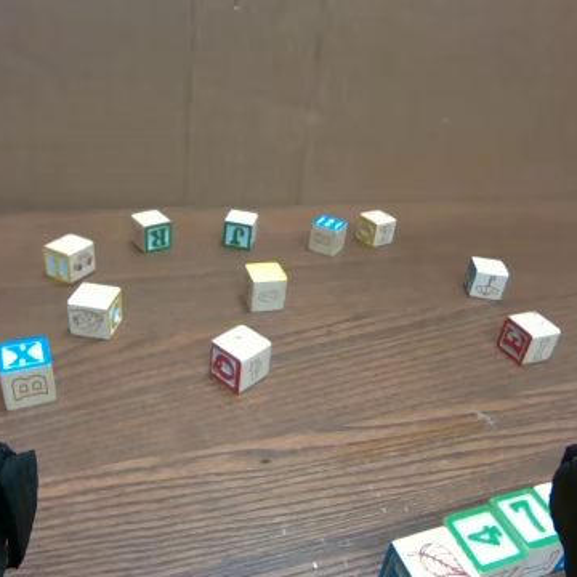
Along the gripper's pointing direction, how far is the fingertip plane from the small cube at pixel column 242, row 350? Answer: 227 mm
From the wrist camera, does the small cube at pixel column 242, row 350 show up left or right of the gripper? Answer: left
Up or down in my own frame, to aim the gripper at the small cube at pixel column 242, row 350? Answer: down
